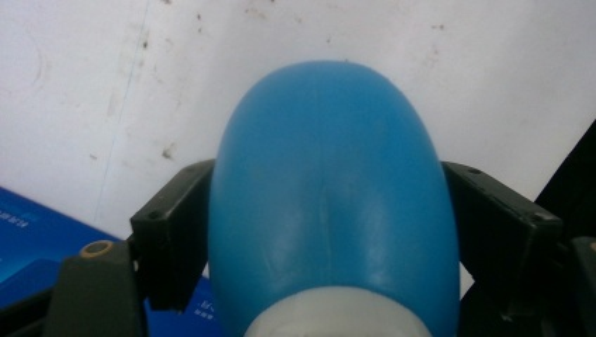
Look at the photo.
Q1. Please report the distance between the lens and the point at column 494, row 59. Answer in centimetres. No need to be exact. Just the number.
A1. 19

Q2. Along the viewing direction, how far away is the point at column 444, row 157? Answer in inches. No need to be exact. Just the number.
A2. 8

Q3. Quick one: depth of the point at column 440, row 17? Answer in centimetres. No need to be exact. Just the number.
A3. 19

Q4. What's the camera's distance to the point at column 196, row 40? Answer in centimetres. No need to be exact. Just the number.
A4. 20

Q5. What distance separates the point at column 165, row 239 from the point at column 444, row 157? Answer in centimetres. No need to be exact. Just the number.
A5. 20

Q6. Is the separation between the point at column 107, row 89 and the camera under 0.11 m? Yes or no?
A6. No.

